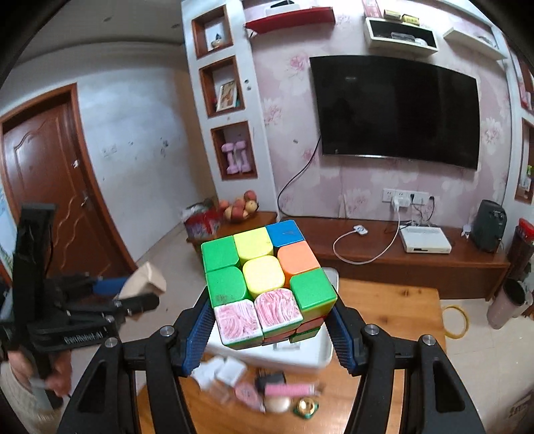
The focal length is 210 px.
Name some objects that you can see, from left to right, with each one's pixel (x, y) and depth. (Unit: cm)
- picture frame: [227, 99], 109.0 cm
- pink dumbbell: [228, 148], 128.4 cm
- pink dumbbell: [245, 167], 134.9 cm
- pink tube: [290, 390], 29.3 cm
- white plastic tray: [314, 354], 38.2 cm
- white router box: [415, 239], 98.0 cm

